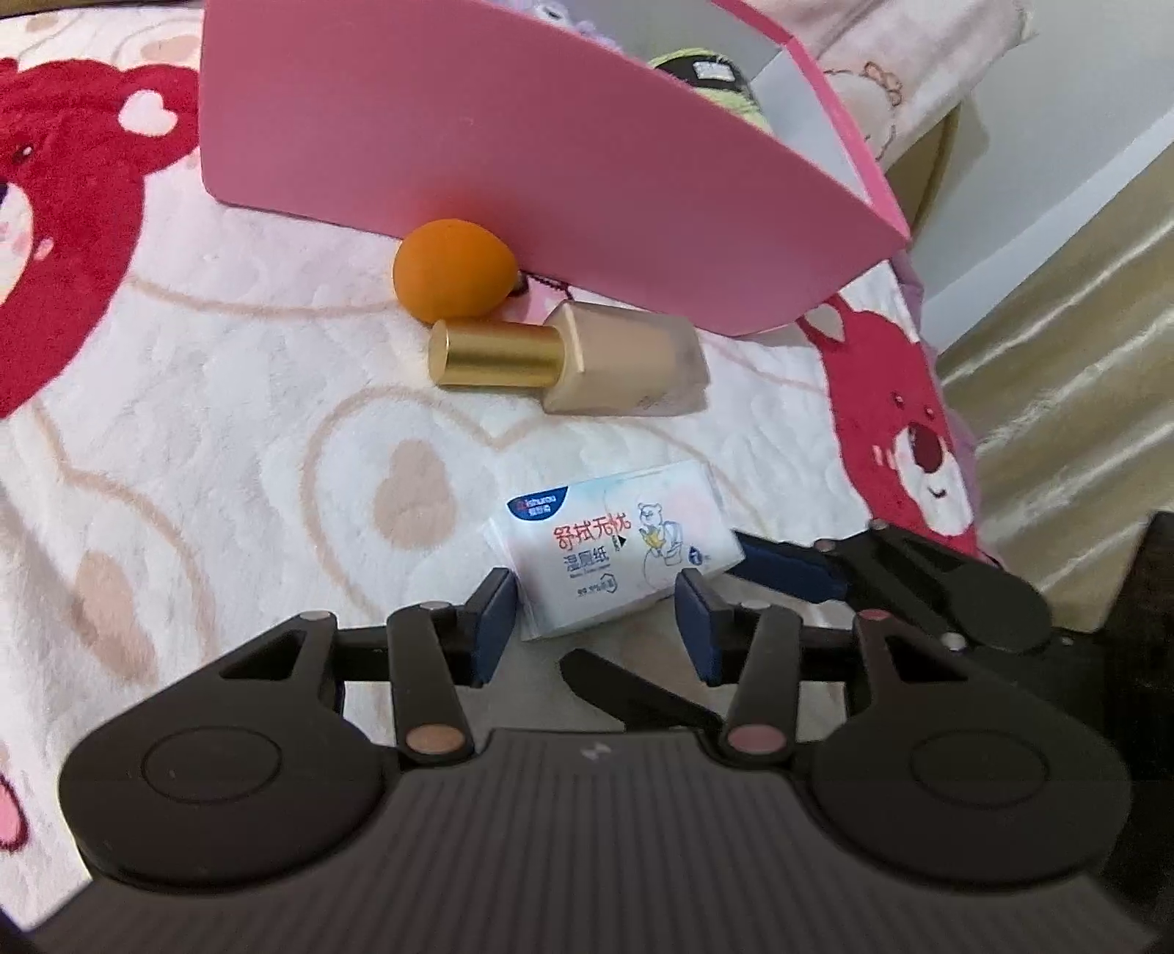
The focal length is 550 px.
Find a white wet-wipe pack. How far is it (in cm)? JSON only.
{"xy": [613, 557], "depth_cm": 16.4}
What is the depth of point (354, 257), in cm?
18.7
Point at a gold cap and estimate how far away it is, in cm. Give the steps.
Position in the image: (499, 355)
Edges: (428, 351), (563, 355)
Size in the image = √((563 - 428)² + (355 - 351)²) = 135 px
Real size ≈ 4.8 cm
Depth = focal length · real size / size in the image = 550 · 4.8 / 135 = 19.6 cm
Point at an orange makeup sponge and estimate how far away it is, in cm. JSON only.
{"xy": [451, 267], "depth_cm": 17.4}
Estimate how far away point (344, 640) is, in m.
0.088
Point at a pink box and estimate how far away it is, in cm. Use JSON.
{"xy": [513, 147], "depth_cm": 16.0}
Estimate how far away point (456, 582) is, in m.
0.161
